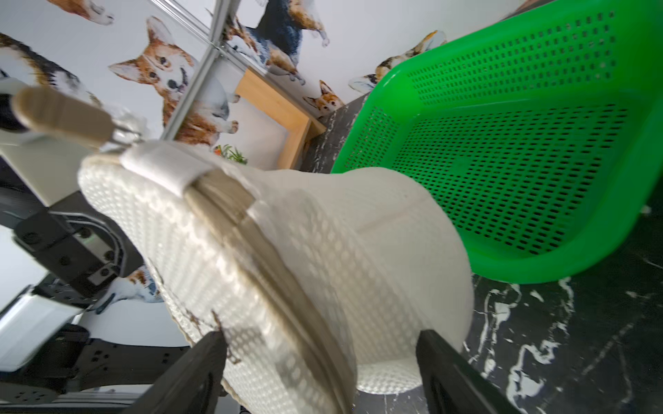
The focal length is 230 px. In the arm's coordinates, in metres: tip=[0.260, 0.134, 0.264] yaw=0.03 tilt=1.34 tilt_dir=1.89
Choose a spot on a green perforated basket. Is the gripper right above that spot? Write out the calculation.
Green perforated basket: at (519, 118)
Where the gripper would land: (528, 397)
Error right in the image ≈ 0.135 m (measured in the arm's xy plane; from this camera angle, the point appears left of the landing spot)
Error up in the image ≈ 0.274 m
Image right, in the arm's axes = (cos(yaw), sin(yaw)) = (cos(0.03), sin(0.03)) = (1.000, 0.030)
Image up, in the arm's axes = (-sin(yaw), cos(yaw)) = (-0.030, 1.000)
Move = error right × image right + error up × image up = 0.135 × (1.000, 0.030) + 0.274 × (-0.030, 1.000) = (0.127, 0.278) m
Target = tip + move = (0.260, 0.134) + (0.127, 0.278) = (0.387, 0.412) m
Length of the move = √(0.127² + 0.278²) = 0.306 m
Lined up (within 0.02 m)? 0.306 ≥ 0.02, so no
